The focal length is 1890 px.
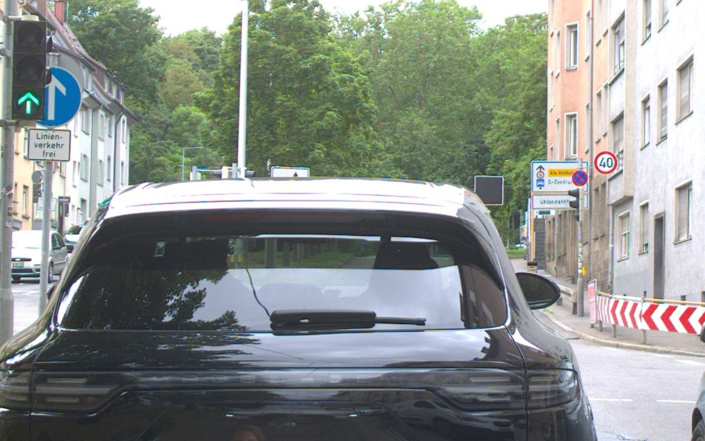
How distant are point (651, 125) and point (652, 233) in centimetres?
295

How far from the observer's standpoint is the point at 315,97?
61.8 meters

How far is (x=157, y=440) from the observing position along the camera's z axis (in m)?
5.24

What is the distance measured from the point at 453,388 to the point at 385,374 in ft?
0.89

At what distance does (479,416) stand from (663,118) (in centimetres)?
4430

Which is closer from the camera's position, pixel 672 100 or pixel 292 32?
pixel 672 100

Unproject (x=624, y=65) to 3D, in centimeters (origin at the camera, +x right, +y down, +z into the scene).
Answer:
(774, -438, 5388)

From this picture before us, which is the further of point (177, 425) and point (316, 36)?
point (316, 36)

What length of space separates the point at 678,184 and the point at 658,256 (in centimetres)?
361

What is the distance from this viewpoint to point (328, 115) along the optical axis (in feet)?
201

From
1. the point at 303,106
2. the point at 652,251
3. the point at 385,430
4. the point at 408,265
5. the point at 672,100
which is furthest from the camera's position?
the point at 303,106

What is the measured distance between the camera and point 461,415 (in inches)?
204

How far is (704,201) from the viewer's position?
136 ft

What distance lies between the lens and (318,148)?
64352 mm

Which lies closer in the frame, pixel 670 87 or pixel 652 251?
pixel 670 87

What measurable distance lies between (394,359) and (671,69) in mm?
42000

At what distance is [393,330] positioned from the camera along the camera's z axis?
17.2ft

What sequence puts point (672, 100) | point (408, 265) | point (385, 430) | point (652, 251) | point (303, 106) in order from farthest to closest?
point (303, 106), point (652, 251), point (672, 100), point (408, 265), point (385, 430)

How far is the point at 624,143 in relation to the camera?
53.8 m

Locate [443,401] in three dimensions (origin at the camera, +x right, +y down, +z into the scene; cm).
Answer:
(25, 49, 514)

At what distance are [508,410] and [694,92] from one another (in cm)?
3836

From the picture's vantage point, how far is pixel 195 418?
532 centimetres

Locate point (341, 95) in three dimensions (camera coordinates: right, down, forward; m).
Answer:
(-0.35, -4.20, 64.28)
